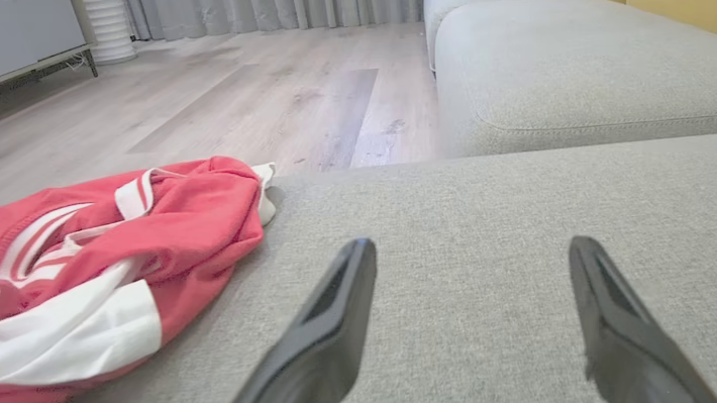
Give me the depth of the point at (21, 176). (Unit: cm) Leave out the unit.
165.9
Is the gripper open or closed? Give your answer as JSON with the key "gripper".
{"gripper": "open"}
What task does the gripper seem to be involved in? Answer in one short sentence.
It seems to be handling or tidying up a piece of clothing left on a sofa.
How far is it from the point at (200, 252) over to the pale wood floor at pixel (247, 92), in cm? Leave out the unit.
203.9
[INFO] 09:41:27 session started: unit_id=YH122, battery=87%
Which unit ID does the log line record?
The log line records the unit ID YH122.
Find the depth of the pale wood floor at pixel (247, 92). (Unit: cm) Leave out the unit.
222.0
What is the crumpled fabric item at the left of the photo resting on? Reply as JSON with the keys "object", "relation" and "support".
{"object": "red and white garment", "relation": "on", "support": "grey sofa"}
